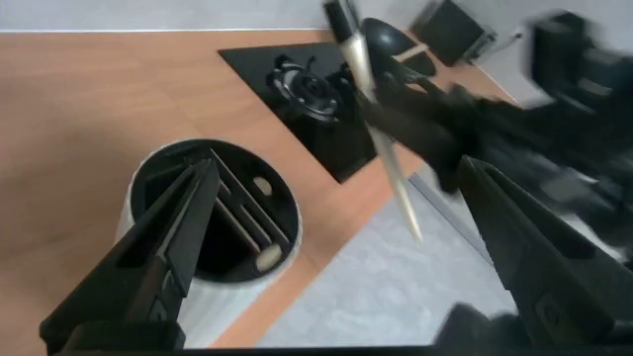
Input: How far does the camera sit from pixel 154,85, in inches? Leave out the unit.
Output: 22.1
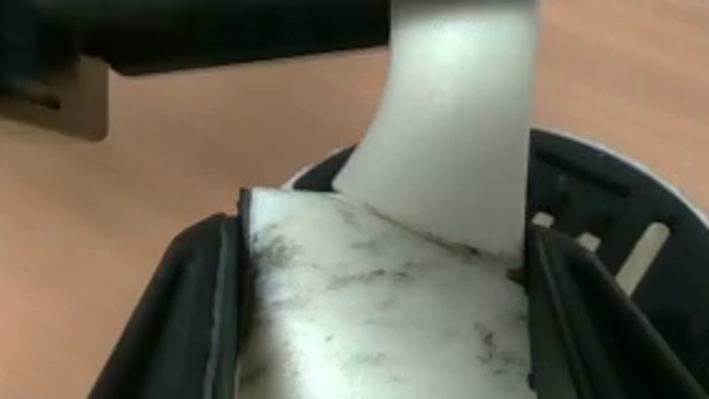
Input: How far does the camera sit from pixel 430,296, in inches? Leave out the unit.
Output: 4.4
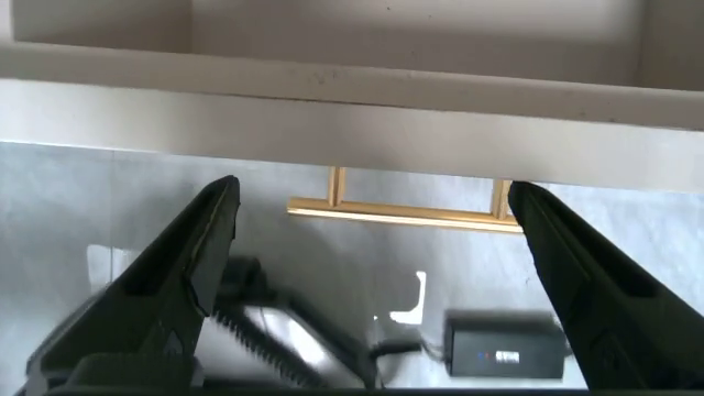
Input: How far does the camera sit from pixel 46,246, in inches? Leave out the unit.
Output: 28.2
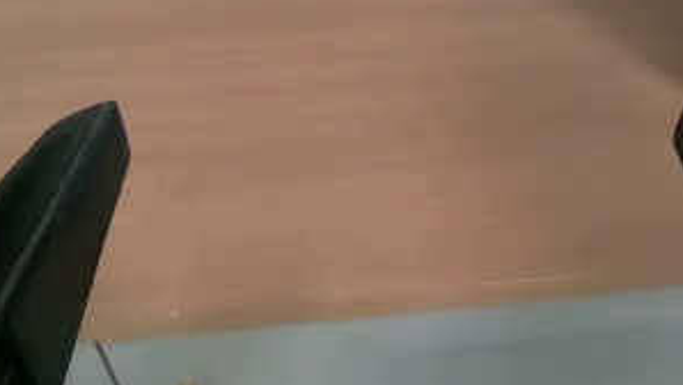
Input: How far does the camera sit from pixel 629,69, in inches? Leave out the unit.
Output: 19.7
